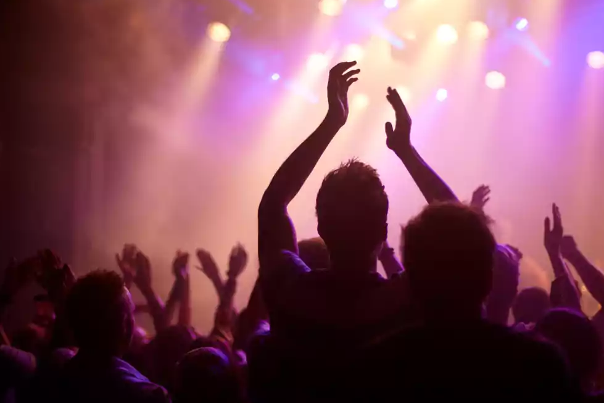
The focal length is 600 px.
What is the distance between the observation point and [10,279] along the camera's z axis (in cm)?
247

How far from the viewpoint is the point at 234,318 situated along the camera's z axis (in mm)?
3329

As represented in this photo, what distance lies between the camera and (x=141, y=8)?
7403 millimetres

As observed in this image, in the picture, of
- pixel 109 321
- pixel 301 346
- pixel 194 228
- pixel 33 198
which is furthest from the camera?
pixel 194 228

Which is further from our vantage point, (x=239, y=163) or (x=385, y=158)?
(x=385, y=158)

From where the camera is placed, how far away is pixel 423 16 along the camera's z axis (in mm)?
9728

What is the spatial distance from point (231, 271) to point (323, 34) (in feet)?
21.9

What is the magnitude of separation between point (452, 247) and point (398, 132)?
80 centimetres

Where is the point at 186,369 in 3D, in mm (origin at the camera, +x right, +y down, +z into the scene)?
(-354, 513, 1825)

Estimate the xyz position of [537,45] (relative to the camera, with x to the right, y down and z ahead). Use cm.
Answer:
(383, -254, 974)

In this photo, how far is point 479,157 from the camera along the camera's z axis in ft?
38.8

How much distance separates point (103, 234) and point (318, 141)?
21.1ft

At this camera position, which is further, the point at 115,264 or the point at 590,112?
the point at 590,112

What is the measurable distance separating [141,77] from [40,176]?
1944mm

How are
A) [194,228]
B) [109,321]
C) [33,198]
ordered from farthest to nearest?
[194,228], [33,198], [109,321]

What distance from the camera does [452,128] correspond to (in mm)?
11808

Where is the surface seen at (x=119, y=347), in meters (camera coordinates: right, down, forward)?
(-0.58, 0.46, 1.91)

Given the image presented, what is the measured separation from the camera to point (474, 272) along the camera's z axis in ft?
3.76

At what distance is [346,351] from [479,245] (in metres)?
0.36

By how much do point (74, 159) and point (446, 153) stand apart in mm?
7496

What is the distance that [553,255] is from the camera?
294 cm

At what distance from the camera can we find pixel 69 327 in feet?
7.34
